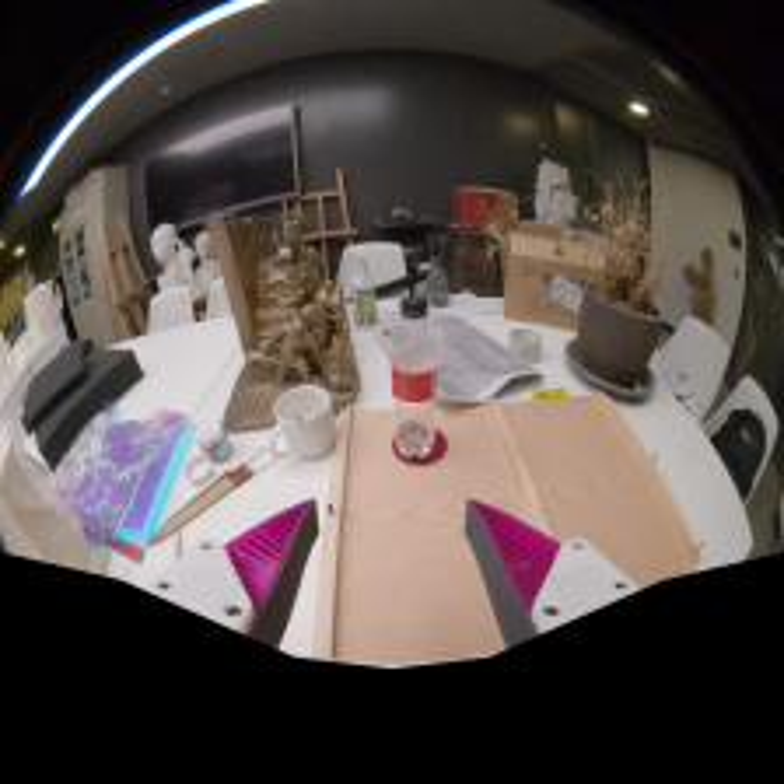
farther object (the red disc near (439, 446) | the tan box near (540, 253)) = The tan box
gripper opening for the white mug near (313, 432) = 8.3cm
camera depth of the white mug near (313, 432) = 43.6cm
